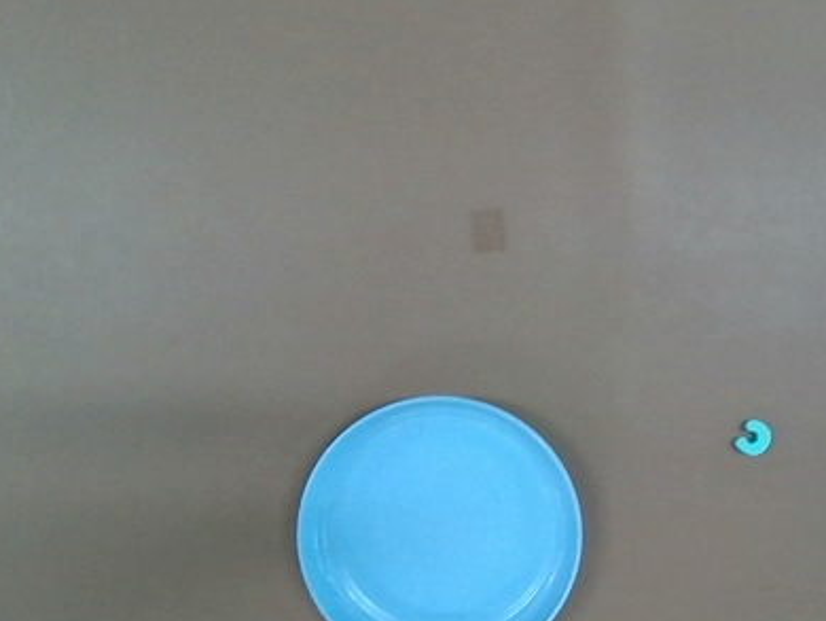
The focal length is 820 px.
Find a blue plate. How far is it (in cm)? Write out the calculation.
Pixel: (439, 533)
Edges: (297, 535), (581, 535)
Size in the image = 581 − 297 = 284 px
Actual size ≈ 19.7 cm
Depth = focal length × actual size / size in the image = 820 × 19.7 / 284 = 56.9 cm
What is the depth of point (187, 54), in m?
0.56
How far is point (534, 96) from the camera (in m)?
0.57
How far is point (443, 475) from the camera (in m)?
0.59
